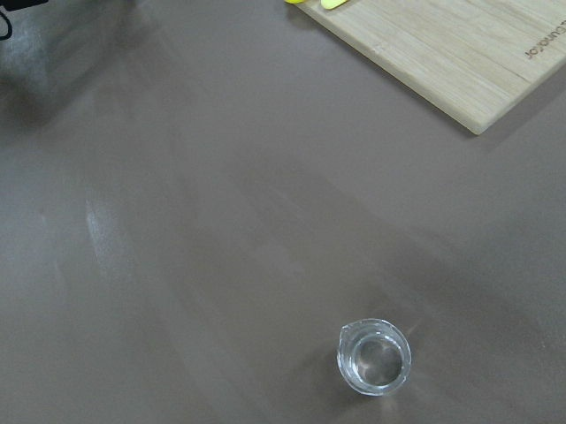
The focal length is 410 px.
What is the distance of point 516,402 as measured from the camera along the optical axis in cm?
29.5

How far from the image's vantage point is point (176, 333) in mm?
393

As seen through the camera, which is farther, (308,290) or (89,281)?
(89,281)

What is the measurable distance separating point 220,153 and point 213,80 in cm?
11.4

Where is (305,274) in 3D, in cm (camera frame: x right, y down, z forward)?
(2.0, 5.9, 38.0)

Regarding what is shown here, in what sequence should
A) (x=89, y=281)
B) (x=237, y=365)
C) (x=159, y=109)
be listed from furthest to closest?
(x=159, y=109)
(x=89, y=281)
(x=237, y=365)

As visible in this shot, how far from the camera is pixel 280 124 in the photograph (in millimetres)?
462

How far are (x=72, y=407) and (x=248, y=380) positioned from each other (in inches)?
7.18

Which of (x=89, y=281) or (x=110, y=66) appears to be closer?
(x=89, y=281)

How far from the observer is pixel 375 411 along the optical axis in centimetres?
31.8

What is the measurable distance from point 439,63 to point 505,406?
0.32 meters

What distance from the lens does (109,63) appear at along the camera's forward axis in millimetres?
602

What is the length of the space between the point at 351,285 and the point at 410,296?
2.00 inches

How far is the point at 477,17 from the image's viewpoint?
42.5cm

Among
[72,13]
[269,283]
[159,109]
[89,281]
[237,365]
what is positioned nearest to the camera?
[237,365]

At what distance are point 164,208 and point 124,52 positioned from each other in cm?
29.0

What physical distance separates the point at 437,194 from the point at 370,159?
7.4cm

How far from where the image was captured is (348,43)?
48.2 centimetres

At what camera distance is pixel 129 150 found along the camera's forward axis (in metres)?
0.51

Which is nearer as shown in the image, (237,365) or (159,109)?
(237,365)

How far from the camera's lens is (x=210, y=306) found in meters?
0.40

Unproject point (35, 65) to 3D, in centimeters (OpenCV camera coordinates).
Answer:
(-40.0, -23.4, 65.7)

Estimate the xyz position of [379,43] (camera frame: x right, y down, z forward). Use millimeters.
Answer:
(105, -183, 447)
